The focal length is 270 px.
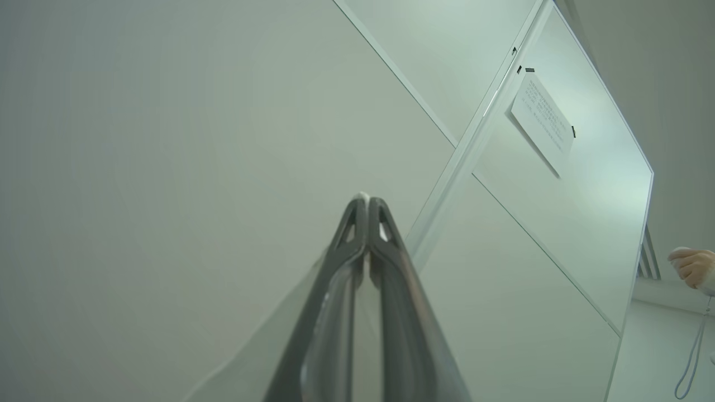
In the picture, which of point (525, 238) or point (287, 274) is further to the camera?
point (525, 238)

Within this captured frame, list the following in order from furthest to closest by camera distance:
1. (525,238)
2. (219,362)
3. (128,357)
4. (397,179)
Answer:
(525,238)
(397,179)
(219,362)
(128,357)

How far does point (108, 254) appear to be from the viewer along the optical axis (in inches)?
13.12

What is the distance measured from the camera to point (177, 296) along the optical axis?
0.37 metres

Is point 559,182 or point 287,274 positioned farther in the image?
point 559,182

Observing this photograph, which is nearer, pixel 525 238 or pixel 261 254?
pixel 261 254

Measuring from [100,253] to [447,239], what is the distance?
611mm

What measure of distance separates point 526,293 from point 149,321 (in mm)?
876

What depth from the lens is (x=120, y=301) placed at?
337mm

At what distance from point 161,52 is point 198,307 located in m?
0.37

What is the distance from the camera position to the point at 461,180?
65.6 centimetres

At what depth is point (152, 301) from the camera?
1.164 ft

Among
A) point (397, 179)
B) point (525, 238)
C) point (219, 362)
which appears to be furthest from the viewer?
point (525, 238)

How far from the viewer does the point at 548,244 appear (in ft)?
2.69

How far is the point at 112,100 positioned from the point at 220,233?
0.743 feet

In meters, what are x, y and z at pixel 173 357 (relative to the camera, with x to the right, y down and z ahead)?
(-0.249, 0.226, 0.361)

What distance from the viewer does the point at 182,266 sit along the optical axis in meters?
0.38

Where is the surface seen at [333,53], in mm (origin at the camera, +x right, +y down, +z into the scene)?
(-42, -260, 508)

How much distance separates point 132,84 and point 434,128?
550 millimetres

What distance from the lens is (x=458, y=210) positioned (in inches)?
25.61

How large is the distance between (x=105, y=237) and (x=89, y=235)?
1.6 centimetres

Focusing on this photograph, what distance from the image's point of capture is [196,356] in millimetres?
377

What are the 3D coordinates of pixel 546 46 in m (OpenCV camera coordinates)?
(0.592, -0.456, 0.823)
